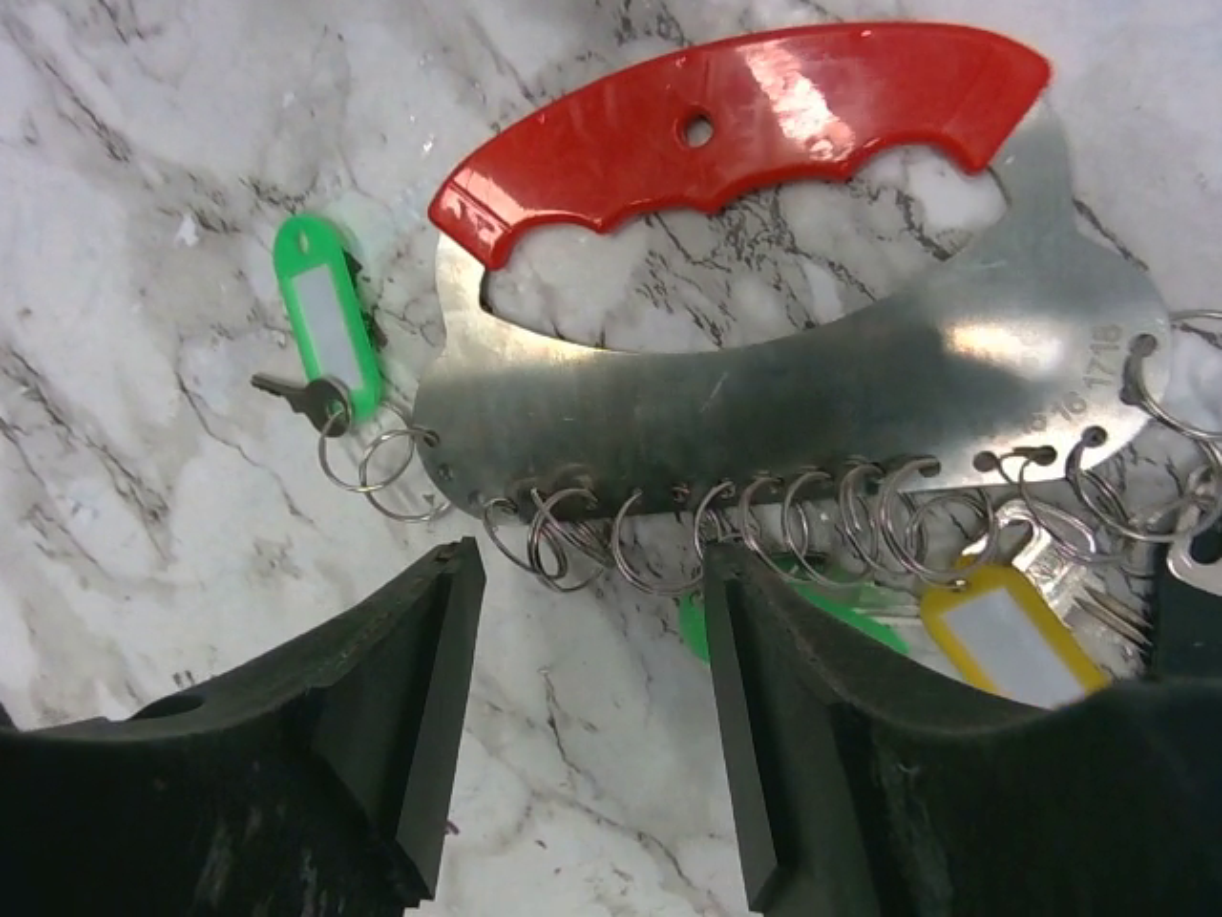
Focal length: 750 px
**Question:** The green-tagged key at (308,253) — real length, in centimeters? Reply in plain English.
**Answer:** The overall length of the green-tagged key at (308,253) works out to 4.9 centimeters.

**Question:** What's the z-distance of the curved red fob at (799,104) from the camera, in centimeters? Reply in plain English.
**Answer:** The curved red fob at (799,104) lies at roughly 13.4 centimeters from the camera.

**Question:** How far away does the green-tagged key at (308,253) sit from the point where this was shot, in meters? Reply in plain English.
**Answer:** The green-tagged key at (308,253) appears at a camera distance of 0.174 meters.

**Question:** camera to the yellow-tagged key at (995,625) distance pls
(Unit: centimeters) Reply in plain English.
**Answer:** The z-distance from the camera to the yellow-tagged key at (995,625) is 14.8 centimeters.

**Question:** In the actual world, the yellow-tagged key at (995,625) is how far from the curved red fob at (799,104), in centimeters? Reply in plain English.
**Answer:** The distance separating the yellow-tagged key at (995,625) and the curved red fob at (799,104) is roughly 10.7 centimeters.

